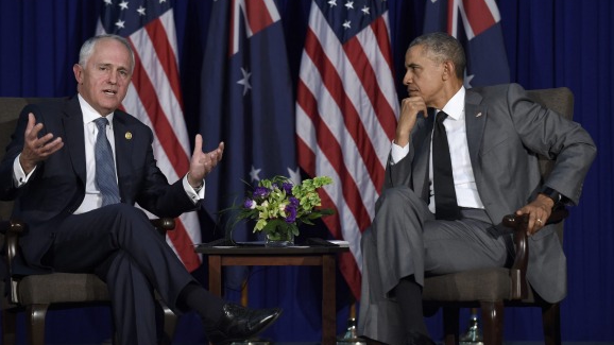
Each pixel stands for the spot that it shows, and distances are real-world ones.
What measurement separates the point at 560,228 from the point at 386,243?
1.11 metres

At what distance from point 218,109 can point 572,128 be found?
131 inches

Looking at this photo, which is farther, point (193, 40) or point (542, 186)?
point (193, 40)

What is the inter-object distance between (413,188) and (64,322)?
3.57 m

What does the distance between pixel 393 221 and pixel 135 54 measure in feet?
12.4

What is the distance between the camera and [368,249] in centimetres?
683

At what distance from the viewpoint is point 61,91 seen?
10.7 metres

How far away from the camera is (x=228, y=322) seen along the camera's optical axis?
255 inches

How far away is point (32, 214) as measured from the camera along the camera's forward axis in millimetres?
7205

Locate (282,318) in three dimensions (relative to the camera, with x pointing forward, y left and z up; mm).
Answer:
(10821, 142, -833)

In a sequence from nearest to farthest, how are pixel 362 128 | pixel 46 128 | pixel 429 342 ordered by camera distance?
pixel 429 342 < pixel 46 128 < pixel 362 128

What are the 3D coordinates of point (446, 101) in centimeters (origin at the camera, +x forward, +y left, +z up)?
(780, -57, 29)

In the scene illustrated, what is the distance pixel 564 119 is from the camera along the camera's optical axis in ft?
24.2

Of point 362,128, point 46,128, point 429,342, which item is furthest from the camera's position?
point 362,128

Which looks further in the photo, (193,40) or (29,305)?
(193,40)

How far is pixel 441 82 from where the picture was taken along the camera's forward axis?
7772 millimetres

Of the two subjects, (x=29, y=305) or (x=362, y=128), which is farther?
(x=362, y=128)

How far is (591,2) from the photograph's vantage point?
10.6 m

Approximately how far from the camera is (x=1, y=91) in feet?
35.1

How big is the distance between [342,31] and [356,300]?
4.84 ft

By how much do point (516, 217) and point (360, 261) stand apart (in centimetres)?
341

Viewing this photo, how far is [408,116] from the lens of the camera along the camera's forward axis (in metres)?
7.51

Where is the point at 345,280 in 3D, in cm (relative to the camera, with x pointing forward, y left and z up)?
(1031, -21, -59)
